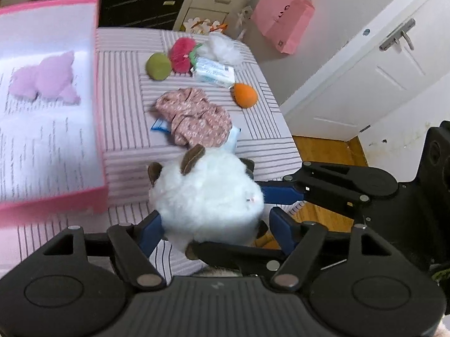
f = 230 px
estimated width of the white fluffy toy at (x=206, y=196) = 69 mm.
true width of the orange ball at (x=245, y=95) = 42 mm.
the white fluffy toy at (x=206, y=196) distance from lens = 132 mm.
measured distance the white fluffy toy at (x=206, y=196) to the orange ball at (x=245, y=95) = 308 mm.
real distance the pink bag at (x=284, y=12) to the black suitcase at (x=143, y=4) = 607 mm.
